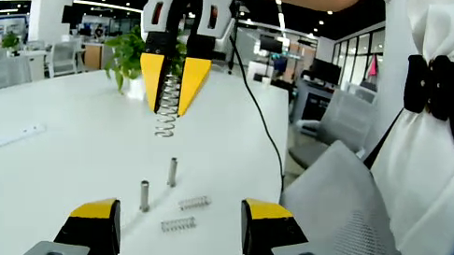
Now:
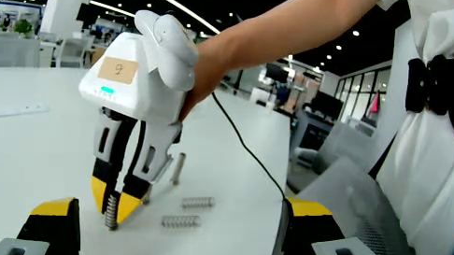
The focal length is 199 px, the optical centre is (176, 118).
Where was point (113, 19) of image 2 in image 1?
[99, 13]
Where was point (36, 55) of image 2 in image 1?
[28, 70]
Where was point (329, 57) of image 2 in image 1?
[321, 22]
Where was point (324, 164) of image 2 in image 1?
[328, 134]
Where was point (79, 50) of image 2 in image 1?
[70, 53]
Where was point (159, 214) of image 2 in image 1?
[158, 220]
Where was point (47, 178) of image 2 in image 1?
[54, 202]
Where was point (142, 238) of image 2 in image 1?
[144, 245]
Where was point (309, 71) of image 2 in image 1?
[304, 38]
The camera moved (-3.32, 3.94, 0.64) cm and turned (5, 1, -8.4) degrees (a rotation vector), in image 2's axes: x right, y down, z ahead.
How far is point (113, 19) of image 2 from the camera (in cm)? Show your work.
Match in image 1: (99, 13)
Lens distortion: too large to triangulate
Estimated depth ≈ 565.9 cm
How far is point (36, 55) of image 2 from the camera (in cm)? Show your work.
Match in image 1: (28, 70)
Lens distortion: too large to triangulate
Estimated depth ≈ 88.0 cm
